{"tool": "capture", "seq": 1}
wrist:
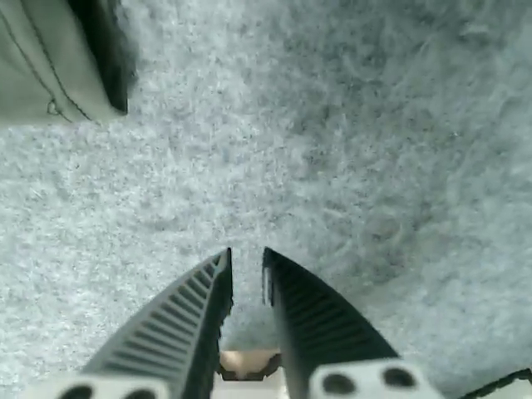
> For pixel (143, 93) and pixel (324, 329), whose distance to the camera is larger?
pixel (143, 93)
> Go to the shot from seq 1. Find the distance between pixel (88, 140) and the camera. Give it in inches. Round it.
6
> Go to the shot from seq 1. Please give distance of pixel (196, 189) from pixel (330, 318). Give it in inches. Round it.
3
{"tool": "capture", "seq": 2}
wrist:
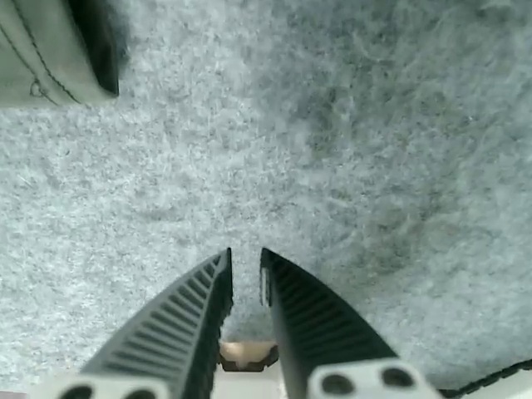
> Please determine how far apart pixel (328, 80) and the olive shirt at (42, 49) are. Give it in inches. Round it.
3
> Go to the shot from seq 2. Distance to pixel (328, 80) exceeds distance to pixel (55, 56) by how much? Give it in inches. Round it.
1
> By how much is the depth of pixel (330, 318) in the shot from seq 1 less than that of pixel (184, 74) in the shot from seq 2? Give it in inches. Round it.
1
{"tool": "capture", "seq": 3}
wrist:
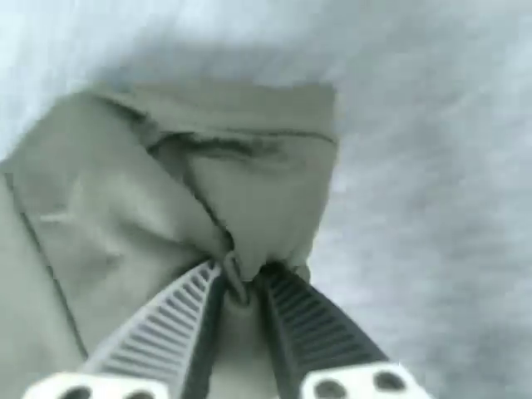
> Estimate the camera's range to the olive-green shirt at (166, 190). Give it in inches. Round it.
5
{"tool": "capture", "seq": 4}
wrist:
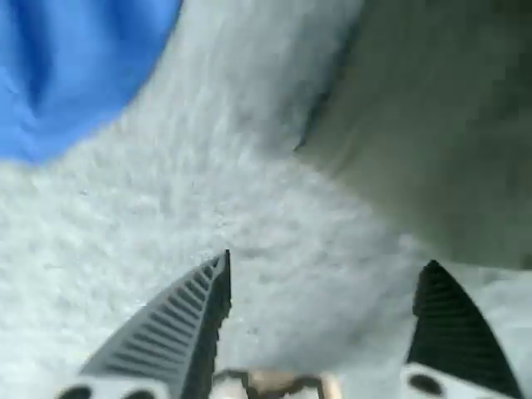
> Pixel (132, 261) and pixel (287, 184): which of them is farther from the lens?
pixel (132, 261)
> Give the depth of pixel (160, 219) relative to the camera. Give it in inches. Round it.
6
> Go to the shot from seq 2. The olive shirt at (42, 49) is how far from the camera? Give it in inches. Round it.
4
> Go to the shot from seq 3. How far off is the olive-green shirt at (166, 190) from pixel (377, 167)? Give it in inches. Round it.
3
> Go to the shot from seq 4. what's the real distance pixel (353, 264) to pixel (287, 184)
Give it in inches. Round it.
2
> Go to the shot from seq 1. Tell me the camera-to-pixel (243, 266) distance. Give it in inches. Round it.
7
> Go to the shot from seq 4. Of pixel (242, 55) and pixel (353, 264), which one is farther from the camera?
pixel (353, 264)
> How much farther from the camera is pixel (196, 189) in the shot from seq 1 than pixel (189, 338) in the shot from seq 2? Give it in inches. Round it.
3
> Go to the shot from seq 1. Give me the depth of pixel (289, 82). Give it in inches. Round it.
5
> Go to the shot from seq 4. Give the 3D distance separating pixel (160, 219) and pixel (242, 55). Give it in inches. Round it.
3
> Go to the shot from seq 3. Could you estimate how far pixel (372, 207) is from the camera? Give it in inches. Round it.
7
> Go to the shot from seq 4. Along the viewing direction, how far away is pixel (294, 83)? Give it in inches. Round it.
5
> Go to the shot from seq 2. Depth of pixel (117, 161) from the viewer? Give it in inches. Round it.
6
